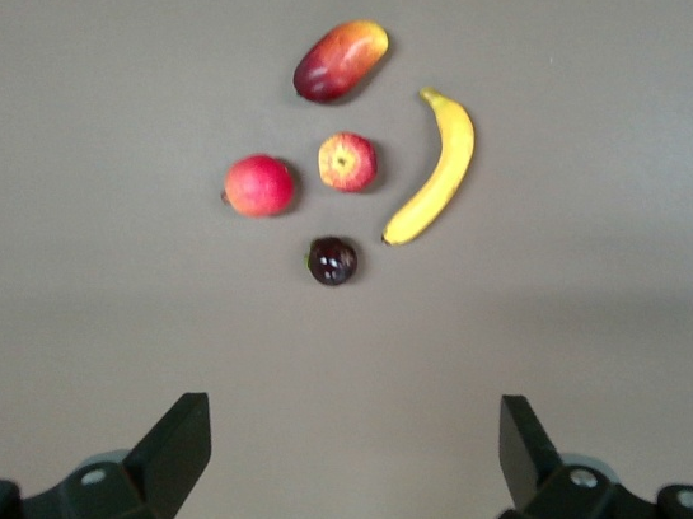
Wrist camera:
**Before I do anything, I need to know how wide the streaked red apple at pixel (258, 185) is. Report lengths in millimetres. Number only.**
78

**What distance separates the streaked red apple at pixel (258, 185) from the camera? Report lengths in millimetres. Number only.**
563

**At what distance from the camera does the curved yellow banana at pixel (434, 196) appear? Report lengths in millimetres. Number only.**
570

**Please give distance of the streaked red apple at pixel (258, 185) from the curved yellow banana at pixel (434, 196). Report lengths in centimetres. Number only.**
20.1

